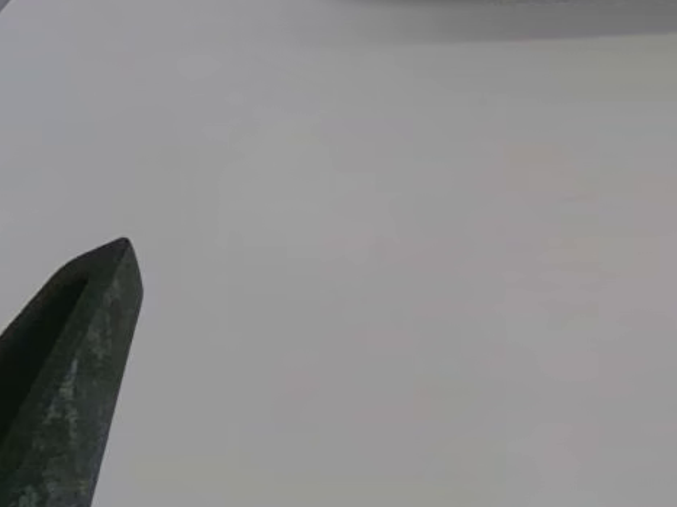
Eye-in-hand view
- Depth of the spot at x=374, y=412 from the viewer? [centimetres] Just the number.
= 25.1
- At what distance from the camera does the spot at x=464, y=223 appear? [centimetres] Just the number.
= 31.5
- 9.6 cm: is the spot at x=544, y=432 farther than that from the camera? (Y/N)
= Y
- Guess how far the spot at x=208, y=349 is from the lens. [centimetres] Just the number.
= 27.8
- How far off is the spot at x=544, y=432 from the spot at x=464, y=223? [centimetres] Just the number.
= 9.6
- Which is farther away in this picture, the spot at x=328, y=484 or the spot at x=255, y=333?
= spot at x=255, y=333
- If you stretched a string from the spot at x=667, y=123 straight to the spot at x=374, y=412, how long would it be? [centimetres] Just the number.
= 18.1
